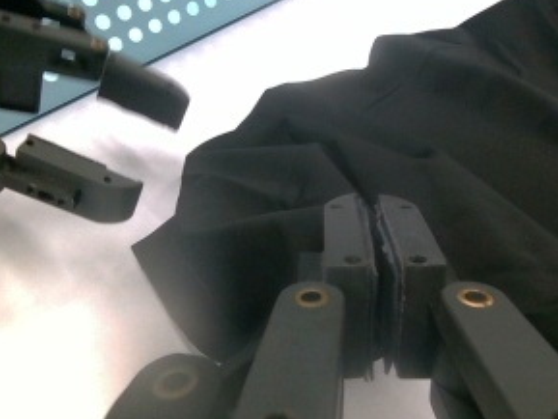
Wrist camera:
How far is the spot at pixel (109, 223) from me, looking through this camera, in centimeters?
16.7 cm
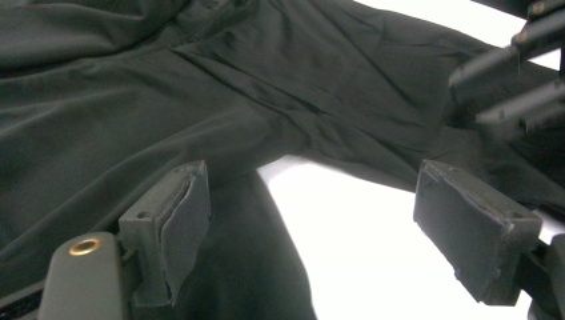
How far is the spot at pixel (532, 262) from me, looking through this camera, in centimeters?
6.2 cm
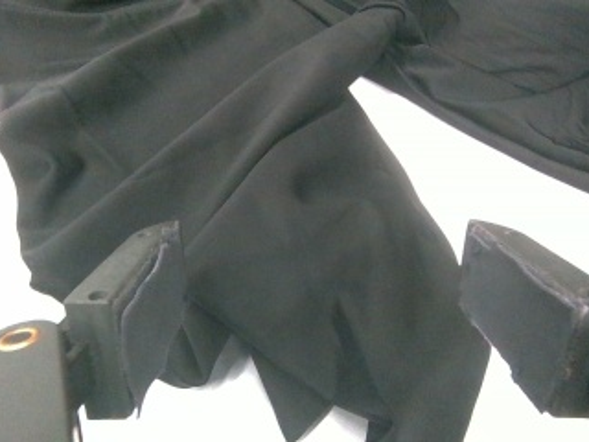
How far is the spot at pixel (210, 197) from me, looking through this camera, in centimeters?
16.3 cm
